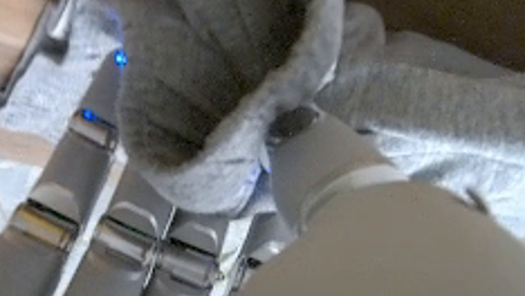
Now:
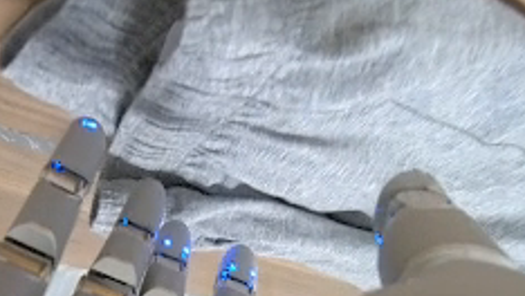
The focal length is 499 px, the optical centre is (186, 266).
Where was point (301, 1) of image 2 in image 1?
moved
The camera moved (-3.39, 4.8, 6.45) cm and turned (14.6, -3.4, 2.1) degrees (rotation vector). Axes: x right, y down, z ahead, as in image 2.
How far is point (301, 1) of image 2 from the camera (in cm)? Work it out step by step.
Match in image 1: it moved, so can't triangulate
Estimated depth ~ 15.6 cm
